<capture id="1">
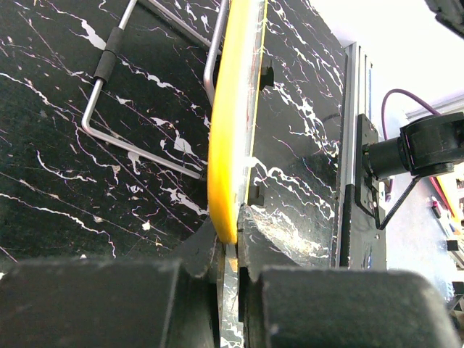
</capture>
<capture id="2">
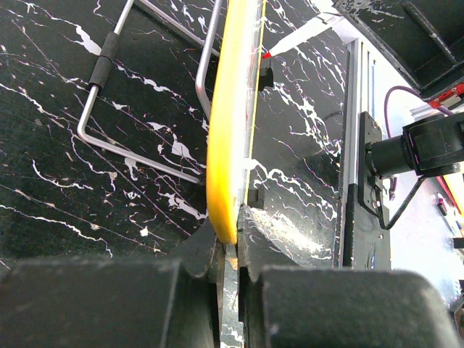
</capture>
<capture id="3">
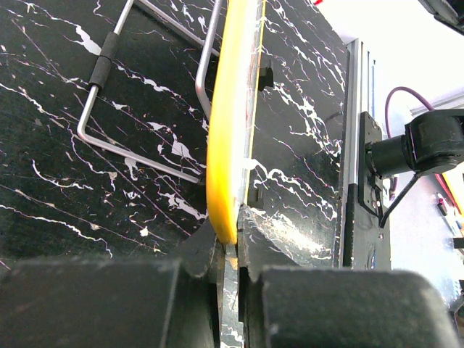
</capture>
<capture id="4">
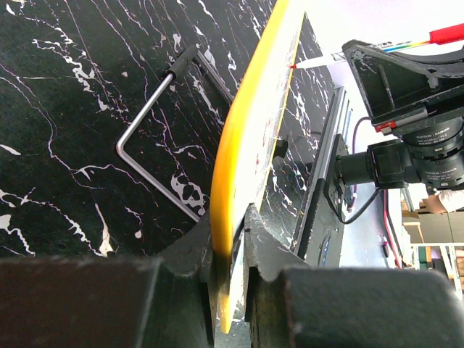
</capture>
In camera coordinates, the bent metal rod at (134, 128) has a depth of 0.221 metres.
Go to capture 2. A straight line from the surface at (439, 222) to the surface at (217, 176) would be 0.825 metres long.
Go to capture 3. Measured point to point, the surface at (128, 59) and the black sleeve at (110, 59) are 0.018 metres apart.
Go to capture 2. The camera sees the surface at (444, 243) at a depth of 0.689 metres.
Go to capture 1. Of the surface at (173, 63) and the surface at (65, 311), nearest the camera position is the surface at (65, 311).
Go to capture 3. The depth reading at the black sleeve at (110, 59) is 0.228 metres.
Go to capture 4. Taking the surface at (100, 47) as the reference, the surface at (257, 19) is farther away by 0.216 metres.
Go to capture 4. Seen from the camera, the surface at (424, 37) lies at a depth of 0.257 metres.
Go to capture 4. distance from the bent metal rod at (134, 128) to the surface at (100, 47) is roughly 0.063 metres
